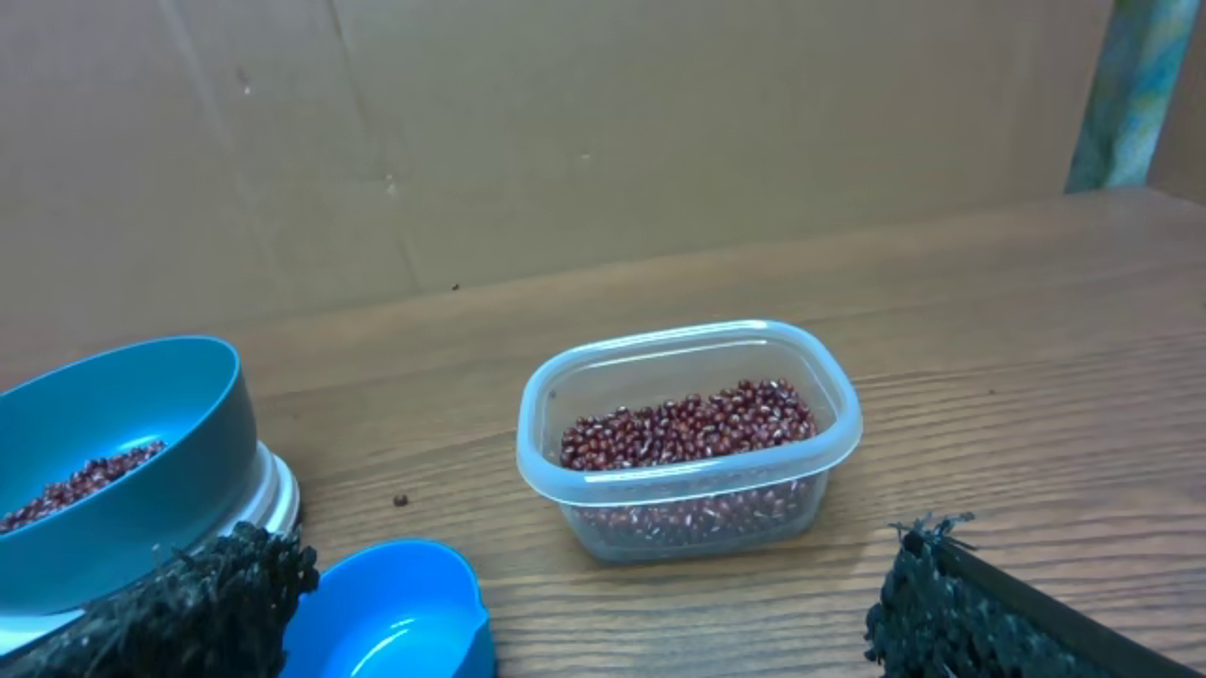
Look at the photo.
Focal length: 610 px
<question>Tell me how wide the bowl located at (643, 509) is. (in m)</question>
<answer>About 0.151 metres.</answer>
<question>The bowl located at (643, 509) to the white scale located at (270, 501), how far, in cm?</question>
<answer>About 22.0 centimetres.</answer>
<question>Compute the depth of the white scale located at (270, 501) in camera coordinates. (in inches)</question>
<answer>About 13.6 inches.</answer>
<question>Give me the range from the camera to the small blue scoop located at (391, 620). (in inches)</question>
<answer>About 11.3 inches.</answer>
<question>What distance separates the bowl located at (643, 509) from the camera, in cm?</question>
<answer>About 26.7 centimetres.</answer>
